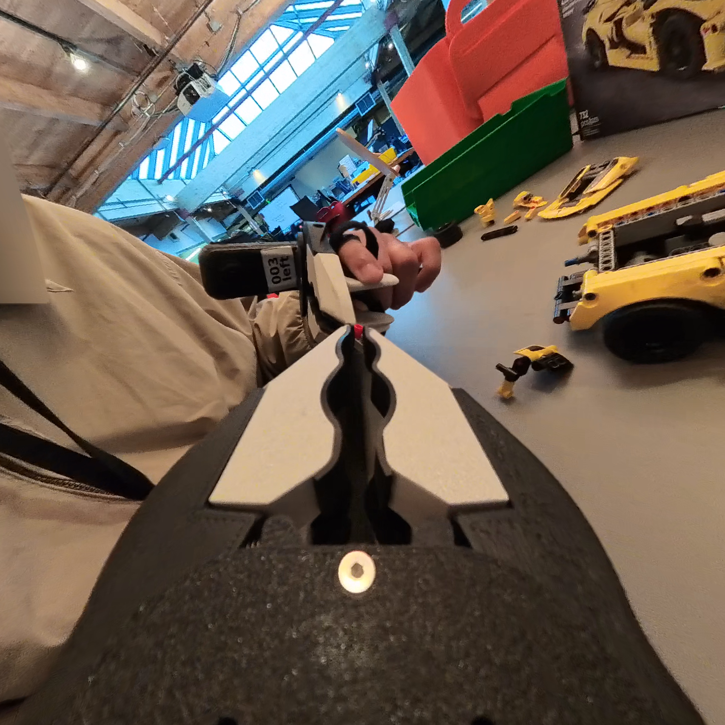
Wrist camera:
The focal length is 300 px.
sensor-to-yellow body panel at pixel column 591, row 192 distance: 36.4 centimeters.
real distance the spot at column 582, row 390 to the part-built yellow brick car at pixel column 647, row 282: 7.0 centimeters.
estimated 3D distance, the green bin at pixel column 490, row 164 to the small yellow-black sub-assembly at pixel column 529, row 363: 49.0 centimeters.
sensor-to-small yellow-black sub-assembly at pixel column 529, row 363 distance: 21.3 centimeters.
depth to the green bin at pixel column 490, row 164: 53.8 centimeters.
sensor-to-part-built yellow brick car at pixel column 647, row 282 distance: 16.3 centimeters.
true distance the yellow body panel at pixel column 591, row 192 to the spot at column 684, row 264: 27.9 centimeters.
